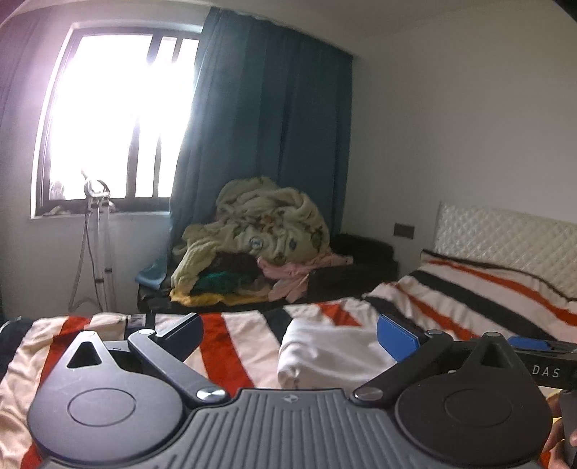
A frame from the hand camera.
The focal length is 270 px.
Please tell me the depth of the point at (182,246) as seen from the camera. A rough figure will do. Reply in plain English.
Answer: It's 1.6 m away.
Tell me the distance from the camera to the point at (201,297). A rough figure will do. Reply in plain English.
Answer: Roughly 1.4 m from the viewpoint.
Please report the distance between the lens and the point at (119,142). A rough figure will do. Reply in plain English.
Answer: I'd say 1.5 m.
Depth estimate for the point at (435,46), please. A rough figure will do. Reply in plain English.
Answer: 1.3 m from the camera.
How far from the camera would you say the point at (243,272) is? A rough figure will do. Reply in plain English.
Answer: 1.5 m from the camera.
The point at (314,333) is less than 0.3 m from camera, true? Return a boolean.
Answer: False
